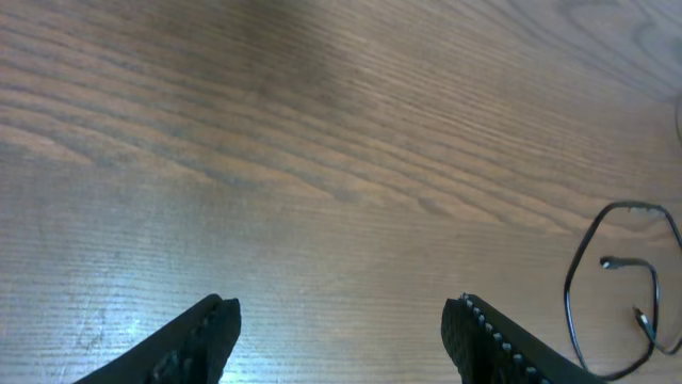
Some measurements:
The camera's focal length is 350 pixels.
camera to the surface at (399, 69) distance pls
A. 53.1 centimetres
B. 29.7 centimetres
B.
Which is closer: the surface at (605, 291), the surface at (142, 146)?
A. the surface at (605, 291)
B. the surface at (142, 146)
B.
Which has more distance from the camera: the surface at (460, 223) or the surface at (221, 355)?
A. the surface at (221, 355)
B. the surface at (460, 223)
B.
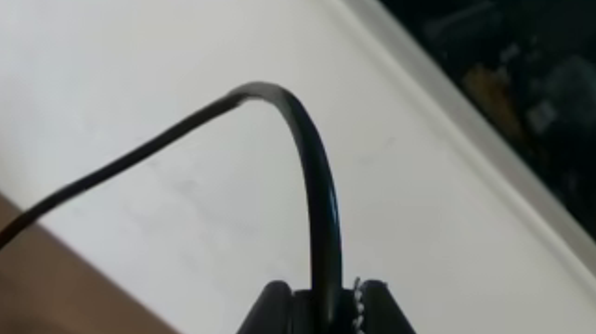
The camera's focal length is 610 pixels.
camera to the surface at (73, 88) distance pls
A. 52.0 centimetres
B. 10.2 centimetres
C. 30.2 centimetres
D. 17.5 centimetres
A.
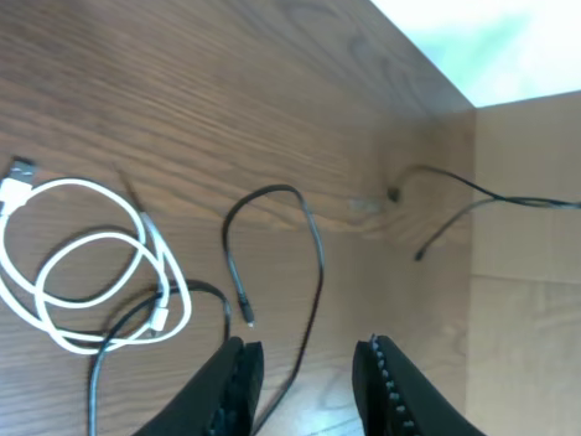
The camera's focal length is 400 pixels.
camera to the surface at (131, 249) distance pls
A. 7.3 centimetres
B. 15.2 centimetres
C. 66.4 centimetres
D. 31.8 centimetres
D.
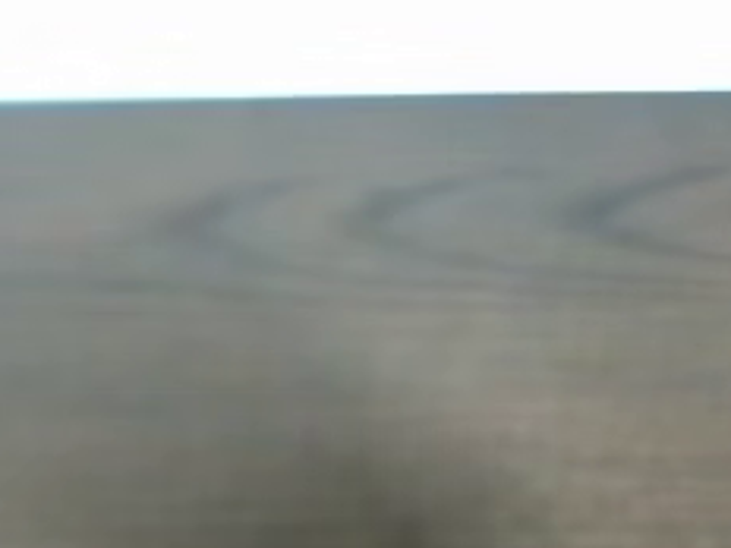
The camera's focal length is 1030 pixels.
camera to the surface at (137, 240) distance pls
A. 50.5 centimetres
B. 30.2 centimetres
A.
